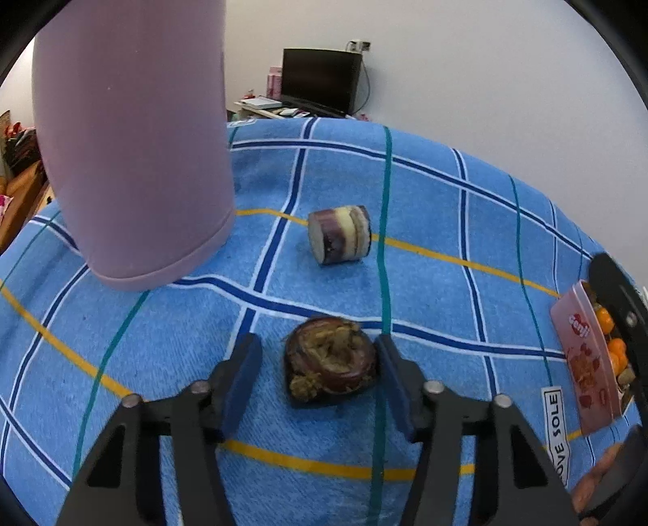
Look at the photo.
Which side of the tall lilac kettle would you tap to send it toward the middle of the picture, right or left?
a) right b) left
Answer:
b) left
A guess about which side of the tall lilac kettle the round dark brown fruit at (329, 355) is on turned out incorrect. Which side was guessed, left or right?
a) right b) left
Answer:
b) left
